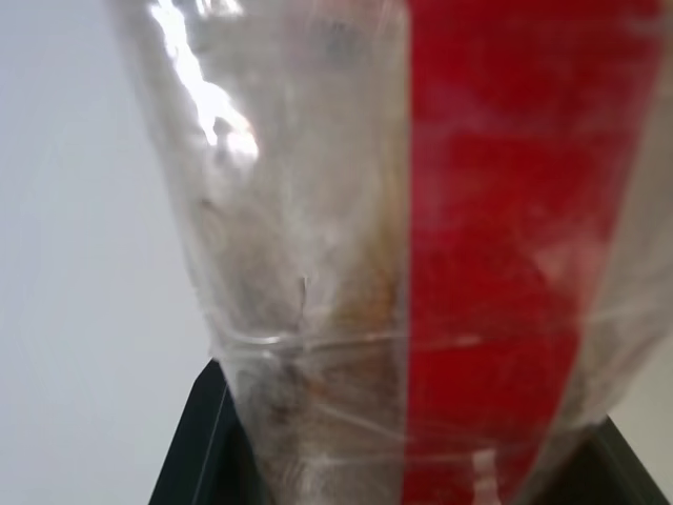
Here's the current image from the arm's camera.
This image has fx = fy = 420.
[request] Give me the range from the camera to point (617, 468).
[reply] ~6.4 centimeters
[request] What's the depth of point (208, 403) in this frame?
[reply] ~6.7 centimeters
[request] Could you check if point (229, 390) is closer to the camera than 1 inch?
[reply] no
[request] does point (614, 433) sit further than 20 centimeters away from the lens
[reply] no
